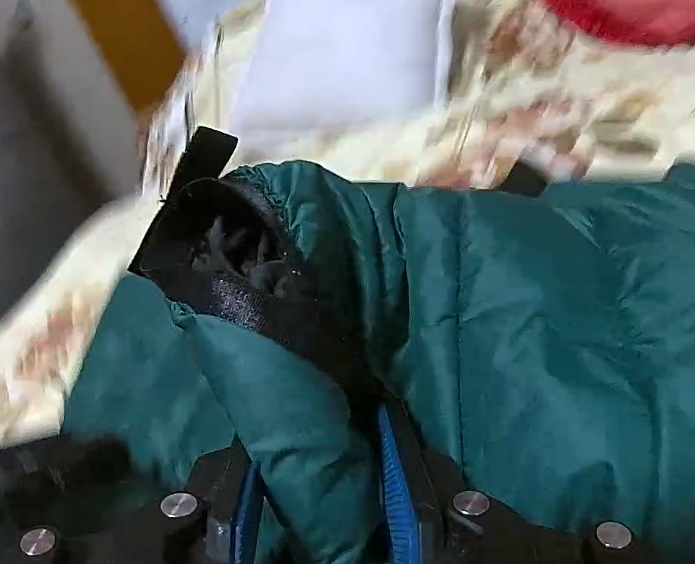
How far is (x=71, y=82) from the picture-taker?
1385mm

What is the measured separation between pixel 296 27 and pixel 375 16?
0.15m

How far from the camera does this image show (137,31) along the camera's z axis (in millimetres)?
1156

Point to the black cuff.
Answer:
[233,255]

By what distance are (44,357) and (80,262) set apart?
0.24m

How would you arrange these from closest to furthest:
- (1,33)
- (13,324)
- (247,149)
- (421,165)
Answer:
(421,165), (13,324), (247,149), (1,33)

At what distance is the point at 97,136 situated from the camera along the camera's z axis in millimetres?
1511

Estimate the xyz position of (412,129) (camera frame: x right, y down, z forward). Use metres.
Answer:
(0.084, -0.193, 0.578)

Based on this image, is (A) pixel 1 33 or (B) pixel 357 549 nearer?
(B) pixel 357 549

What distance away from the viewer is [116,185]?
1.65m

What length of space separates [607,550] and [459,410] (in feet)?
0.24

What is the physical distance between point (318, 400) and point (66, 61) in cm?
175.9

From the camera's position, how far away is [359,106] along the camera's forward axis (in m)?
0.68

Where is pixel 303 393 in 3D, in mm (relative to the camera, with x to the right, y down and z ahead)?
(-9, 24, 101)

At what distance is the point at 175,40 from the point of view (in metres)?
1.15

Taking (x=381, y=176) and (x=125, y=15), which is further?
(x=125, y=15)

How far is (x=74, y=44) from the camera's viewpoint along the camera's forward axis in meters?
1.27

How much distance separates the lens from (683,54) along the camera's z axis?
21.77 inches
